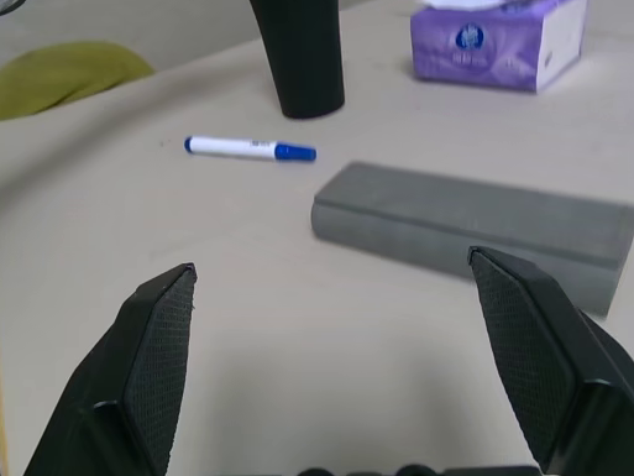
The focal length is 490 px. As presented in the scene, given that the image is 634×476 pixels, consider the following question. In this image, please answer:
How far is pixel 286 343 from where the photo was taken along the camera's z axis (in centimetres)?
23.6

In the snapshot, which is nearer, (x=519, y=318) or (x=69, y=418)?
(x=69, y=418)

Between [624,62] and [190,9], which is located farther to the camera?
[190,9]

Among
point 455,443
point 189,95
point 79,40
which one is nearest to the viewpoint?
point 455,443

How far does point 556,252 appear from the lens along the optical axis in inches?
8.55

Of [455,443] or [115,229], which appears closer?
[455,443]

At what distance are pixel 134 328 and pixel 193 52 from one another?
1196 mm

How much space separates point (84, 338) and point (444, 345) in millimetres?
188

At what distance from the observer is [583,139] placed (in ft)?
1.123

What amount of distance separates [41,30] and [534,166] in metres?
1.036

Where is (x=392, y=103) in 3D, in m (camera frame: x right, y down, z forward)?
(0.069, -0.124, 0.452)

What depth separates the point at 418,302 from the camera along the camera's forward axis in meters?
0.244

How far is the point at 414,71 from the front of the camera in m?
0.508

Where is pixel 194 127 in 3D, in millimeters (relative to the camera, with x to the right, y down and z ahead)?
(-123, -111, 485)

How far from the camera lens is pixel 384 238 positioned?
271mm

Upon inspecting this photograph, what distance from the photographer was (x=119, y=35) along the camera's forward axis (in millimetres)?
1056

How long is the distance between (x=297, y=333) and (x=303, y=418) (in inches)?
1.91

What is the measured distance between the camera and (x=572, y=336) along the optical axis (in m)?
0.088

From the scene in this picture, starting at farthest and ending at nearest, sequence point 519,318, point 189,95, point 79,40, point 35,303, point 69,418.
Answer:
1. point 79,40
2. point 189,95
3. point 35,303
4. point 519,318
5. point 69,418

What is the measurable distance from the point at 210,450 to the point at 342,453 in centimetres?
5.4

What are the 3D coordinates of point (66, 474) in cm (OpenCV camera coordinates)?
(-3.7, 3.5, 6.8)

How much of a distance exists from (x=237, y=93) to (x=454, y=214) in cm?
37.1

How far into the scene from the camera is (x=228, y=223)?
33.2 cm
